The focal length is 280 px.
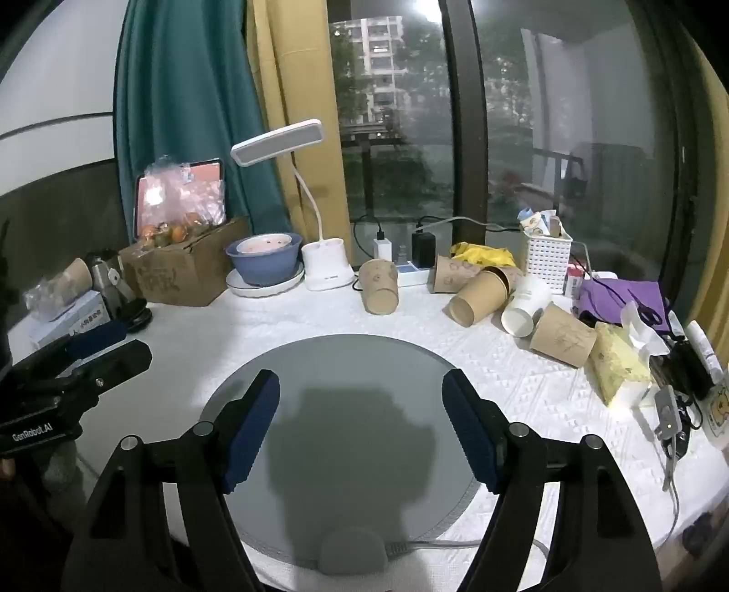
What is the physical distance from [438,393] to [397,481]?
4.66 inches

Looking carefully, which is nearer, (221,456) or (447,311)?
(221,456)

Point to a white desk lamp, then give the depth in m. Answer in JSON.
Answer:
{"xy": [325, 264], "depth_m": 0.587}

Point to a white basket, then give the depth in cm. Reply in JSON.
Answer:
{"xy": [549, 259], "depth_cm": 44.7}

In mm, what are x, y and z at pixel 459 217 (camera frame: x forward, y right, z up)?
(577, 216, 176)

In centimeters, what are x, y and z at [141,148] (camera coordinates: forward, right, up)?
(48.8, -57.8, 39.4)

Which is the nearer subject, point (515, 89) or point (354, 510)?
point (354, 510)

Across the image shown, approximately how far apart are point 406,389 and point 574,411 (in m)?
0.21

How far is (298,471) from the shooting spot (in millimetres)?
220

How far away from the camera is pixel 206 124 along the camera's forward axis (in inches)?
20.41

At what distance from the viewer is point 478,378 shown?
31.4cm

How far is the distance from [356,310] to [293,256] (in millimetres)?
184

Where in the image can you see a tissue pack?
(617, 364)

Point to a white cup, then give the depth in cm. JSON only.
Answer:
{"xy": [525, 305], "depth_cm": 35.2}

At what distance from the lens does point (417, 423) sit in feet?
0.86

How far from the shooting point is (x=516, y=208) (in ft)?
2.04

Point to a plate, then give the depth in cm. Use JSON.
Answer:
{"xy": [267, 291], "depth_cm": 53.6}

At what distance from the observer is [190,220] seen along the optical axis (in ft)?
1.71

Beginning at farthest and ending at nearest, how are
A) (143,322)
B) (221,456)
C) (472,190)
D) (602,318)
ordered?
(472,190) → (143,322) → (602,318) → (221,456)

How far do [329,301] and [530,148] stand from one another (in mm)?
621

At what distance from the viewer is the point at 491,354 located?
0.35 m

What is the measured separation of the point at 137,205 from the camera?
1.644 ft
